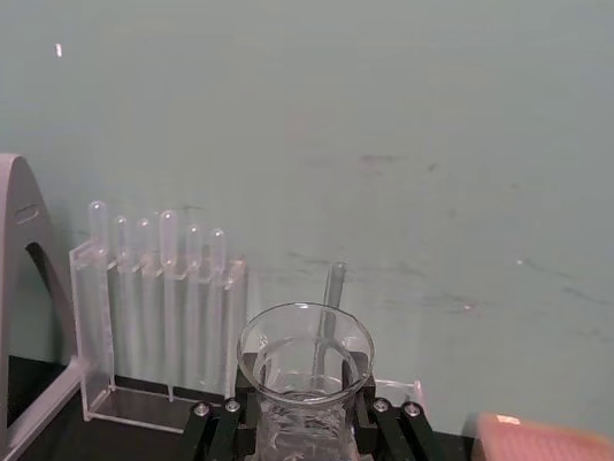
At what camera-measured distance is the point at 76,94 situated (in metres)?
0.42

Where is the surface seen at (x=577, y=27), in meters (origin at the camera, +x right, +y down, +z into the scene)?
(0.207, -0.156, 0.354)

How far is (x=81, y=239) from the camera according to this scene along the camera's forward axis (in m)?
0.48

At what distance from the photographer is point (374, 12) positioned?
36.7 cm

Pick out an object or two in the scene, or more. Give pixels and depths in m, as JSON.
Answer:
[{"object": "pink box", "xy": [557, 458], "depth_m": 0.403}]

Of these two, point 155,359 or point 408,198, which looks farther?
point 155,359

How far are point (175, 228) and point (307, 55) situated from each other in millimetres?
187

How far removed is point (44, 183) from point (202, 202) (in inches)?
6.94

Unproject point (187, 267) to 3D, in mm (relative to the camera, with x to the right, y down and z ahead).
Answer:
(-106, 33, 399)

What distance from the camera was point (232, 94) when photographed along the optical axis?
1.323ft

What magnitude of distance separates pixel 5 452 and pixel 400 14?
507 millimetres

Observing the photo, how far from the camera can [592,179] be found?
1.276 ft

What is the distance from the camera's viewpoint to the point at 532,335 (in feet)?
1.45

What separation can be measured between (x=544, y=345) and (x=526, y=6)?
30.3 centimetres

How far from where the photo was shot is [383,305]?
451mm

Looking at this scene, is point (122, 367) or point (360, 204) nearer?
point (360, 204)

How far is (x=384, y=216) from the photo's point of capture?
1.383ft
